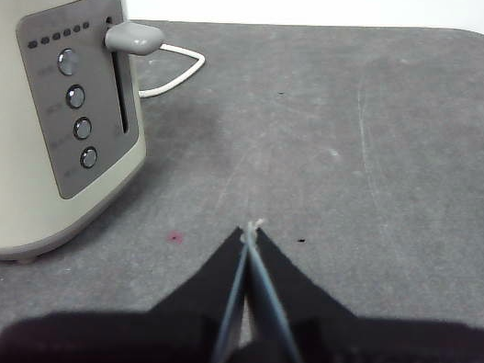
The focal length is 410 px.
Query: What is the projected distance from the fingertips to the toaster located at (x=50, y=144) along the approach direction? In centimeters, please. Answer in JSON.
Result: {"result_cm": 9.8}
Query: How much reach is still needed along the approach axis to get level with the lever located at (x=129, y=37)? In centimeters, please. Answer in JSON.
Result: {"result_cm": 13.5}
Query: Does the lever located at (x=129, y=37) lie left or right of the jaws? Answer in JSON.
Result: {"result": "left"}
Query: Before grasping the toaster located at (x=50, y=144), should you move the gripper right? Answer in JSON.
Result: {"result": false}
